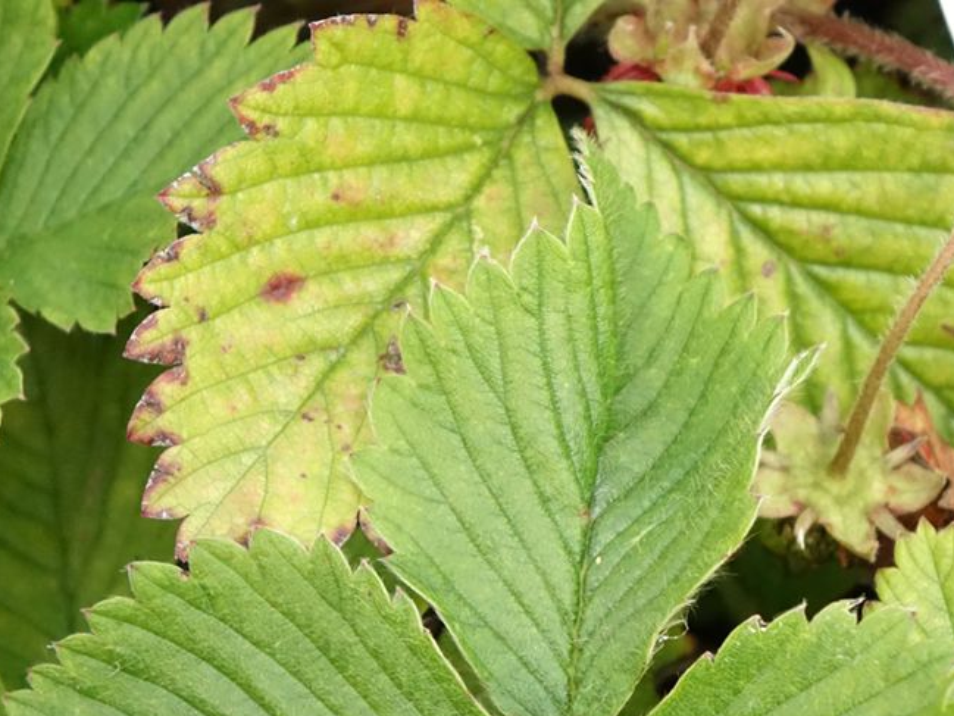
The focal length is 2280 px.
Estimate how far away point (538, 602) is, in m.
0.174
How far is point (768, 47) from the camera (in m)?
0.207
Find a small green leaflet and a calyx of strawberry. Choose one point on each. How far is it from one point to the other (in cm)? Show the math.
Small green leaflet: pixel (572, 457), depth ~ 17.5 cm
Calyx of strawberry: pixel (843, 491), depth ~ 19.4 cm
Gap across the image ~ 2.3 cm
Depth gap = 19.4 - 17.5 = 1.9 cm
Straight-line distance = sqrt(gap across the image**2 + depth gap**2) = sqrt(2.3**2 + 1.9**2) = 3.0 cm
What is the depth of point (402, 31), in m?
0.195
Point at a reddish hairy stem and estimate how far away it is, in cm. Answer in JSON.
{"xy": [923, 293], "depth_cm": 18.4}
